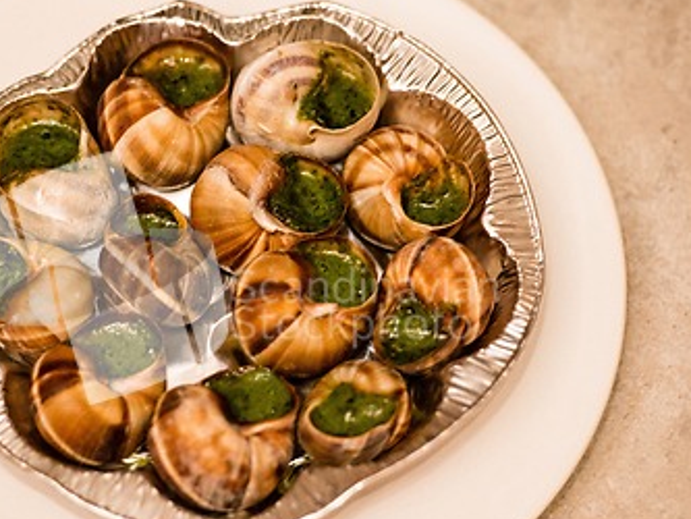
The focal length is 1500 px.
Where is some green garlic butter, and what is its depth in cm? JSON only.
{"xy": [181, 73], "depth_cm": 42.1}
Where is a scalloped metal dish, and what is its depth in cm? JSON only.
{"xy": [245, 40], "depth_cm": 42.8}
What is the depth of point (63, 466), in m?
0.39
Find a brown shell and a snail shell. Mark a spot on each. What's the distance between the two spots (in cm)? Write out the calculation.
Brown shell: pixel (216, 451), depth ≈ 37.3 cm
Snail shell: pixel (264, 202), depth ≈ 39.5 cm
Gap across the image ≈ 6.4 cm
Depth gap = 39.5 - 37.3 = 2.2 cm
Distance = sqrt(gap across the image^2 + depth gap^2) = sqrt(6.4^2 + 2.2^2) = 6.8 cm
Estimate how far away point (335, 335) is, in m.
0.39
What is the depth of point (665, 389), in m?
0.44
